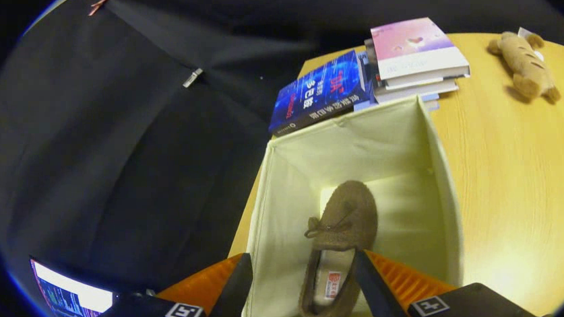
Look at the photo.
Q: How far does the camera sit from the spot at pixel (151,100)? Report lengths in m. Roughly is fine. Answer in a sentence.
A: From where the picture was taken, the spot at pixel (151,100) is about 0.73 meters away.
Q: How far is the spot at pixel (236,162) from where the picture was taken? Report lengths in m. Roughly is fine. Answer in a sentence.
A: Relative to the camera, the spot at pixel (236,162) sits at a depth of 0.95 meters.
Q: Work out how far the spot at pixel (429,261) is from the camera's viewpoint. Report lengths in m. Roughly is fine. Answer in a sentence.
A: The spot at pixel (429,261) is at a depth of 0.22 meters.
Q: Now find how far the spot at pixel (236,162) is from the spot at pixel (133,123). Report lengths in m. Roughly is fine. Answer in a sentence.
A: In the real scene, the spot at pixel (133,123) and the spot at pixel (236,162) are separated by 0.48 meters, point to point.
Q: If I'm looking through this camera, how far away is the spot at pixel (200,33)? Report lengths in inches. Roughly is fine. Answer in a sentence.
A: The distance between the lens and the spot at pixel (200,33) is 28 inches.
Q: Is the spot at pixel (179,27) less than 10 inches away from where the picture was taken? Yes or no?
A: No.
